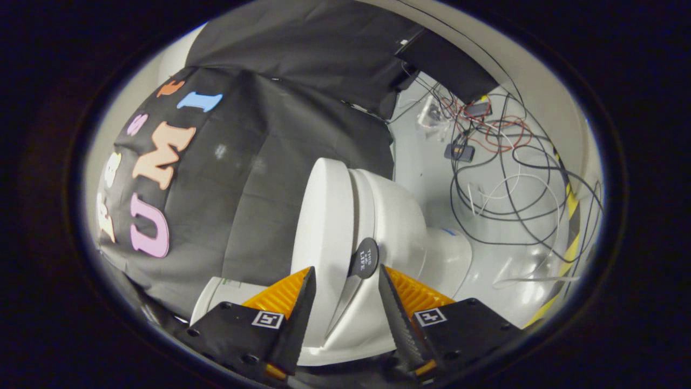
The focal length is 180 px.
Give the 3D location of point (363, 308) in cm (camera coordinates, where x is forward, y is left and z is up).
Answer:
(15.8, -1.5, -13.2)

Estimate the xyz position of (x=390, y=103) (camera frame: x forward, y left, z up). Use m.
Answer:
(0.907, -0.249, 0.688)

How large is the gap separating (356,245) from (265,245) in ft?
1.97

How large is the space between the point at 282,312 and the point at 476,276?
44.1 cm

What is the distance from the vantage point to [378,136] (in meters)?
0.90

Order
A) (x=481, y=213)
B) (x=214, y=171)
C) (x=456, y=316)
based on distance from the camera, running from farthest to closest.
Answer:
(x=214, y=171)
(x=481, y=213)
(x=456, y=316)

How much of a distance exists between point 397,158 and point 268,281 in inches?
34.64

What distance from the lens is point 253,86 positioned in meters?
0.69

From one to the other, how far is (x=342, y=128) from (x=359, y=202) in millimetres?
745

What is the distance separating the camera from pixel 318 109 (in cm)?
77.3

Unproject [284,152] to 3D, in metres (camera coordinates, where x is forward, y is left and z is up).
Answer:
(0.740, 0.296, 0.255)

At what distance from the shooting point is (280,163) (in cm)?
72.5

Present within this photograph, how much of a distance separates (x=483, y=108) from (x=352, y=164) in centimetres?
62.9

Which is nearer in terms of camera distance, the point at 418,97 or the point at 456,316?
the point at 456,316

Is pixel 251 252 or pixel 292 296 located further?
pixel 251 252

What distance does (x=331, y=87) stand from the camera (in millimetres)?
803

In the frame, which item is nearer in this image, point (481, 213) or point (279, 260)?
point (481, 213)

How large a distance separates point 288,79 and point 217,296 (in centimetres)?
117.6

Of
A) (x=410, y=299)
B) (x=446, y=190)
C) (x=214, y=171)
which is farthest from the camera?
(x=214, y=171)

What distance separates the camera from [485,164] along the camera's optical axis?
14.21 inches

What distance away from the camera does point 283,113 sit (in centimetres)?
74.8

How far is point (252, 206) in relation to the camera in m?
0.65

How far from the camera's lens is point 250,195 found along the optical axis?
651 mm
